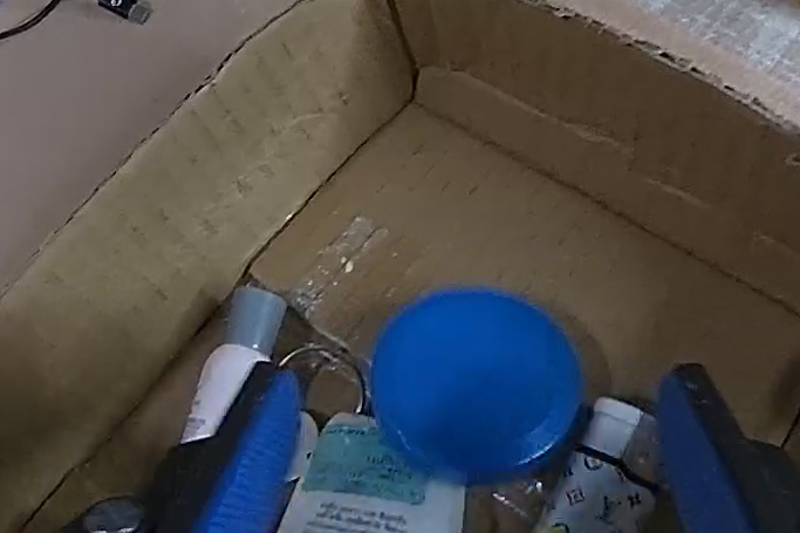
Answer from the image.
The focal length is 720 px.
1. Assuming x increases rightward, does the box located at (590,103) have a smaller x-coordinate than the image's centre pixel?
no
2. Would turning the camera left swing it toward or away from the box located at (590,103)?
away from
